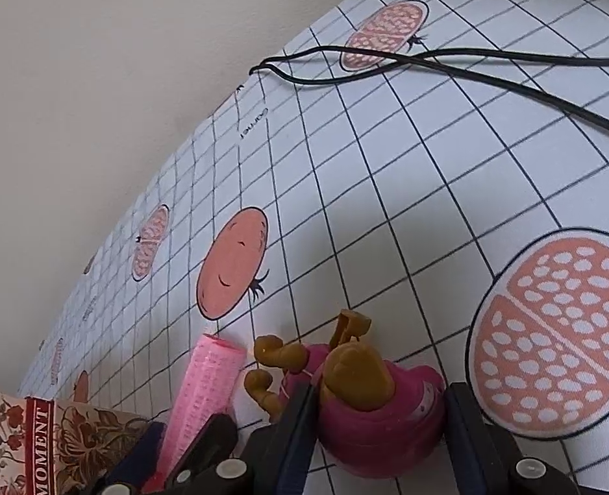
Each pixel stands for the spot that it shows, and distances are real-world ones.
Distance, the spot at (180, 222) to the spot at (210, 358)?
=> 6.4in
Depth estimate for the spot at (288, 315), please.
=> 7.3in
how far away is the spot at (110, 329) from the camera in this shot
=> 13.9in
